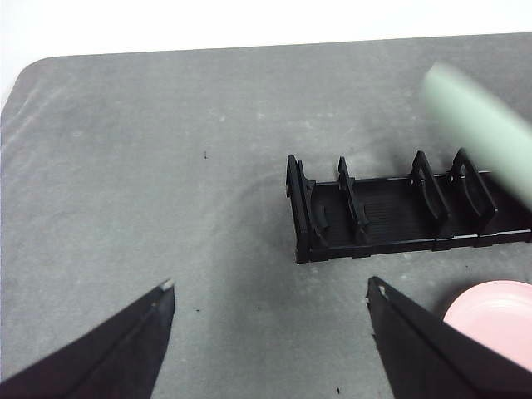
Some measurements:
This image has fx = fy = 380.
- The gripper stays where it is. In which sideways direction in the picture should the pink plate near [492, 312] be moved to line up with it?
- Left
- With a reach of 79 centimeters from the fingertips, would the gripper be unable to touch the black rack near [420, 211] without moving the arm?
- No
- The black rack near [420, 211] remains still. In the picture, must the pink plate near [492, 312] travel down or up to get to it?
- Up
